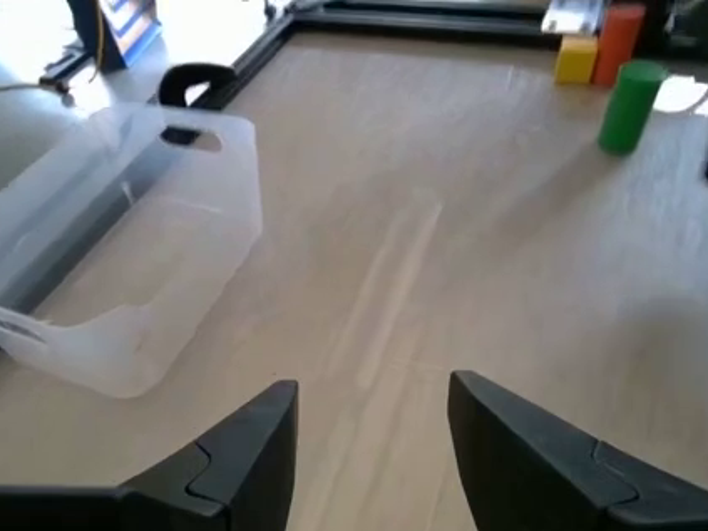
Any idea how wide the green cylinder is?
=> 1.3 inches
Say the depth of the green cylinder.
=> 15.4 inches
